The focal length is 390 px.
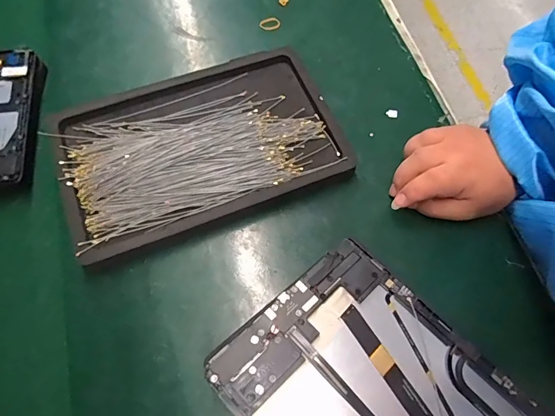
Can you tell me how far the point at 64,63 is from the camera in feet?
1.411

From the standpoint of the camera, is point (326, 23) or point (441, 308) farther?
point (326, 23)

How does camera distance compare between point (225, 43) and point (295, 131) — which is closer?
point (295, 131)

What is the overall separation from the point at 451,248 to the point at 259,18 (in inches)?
13.06

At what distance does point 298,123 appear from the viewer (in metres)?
0.378

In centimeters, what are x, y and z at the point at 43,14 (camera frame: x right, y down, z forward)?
(-26.8, -22.2, 46.2)

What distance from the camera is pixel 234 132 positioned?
0.371 m

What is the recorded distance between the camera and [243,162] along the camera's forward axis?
13.97 inches

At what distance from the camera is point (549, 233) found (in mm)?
268

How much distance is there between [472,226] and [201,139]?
0.858 feet

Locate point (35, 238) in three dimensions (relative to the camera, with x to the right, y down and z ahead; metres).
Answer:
(-0.211, 0.027, 0.349)

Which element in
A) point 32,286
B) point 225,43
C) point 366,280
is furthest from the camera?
point 225,43

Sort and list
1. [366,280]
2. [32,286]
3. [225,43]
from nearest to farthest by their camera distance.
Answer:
[366,280]
[32,286]
[225,43]

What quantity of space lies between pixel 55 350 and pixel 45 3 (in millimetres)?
395

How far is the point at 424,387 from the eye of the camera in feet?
0.862

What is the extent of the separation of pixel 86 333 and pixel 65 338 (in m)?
0.016

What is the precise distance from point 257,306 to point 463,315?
0.169 metres

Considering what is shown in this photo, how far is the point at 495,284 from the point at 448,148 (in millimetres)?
123

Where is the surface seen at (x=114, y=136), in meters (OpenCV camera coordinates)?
(-0.149, -0.066, 0.366)

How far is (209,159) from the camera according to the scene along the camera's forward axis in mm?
356

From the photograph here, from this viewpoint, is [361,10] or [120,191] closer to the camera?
[120,191]

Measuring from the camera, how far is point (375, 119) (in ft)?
1.313

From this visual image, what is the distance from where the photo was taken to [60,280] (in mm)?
332
